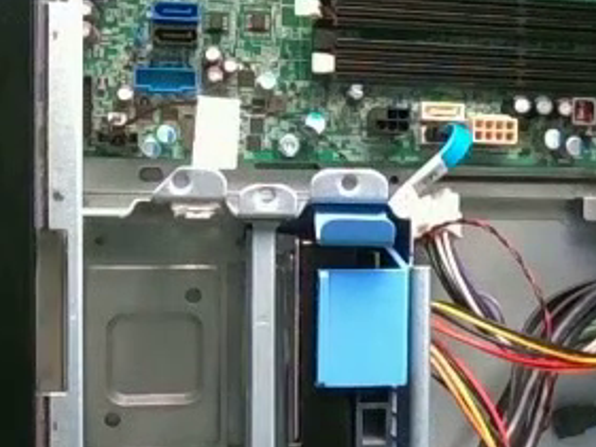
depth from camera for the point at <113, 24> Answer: About 12.4 in.
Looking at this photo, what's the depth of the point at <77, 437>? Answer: It's 6.6 in away.
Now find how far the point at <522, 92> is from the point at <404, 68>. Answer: Somewhere around 2.0 in.
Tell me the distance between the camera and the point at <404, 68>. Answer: It's 12.8 in away.
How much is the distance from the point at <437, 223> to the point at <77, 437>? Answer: Close to 7.5 in.
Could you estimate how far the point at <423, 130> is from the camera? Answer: Roughly 12.8 in from the viewpoint.
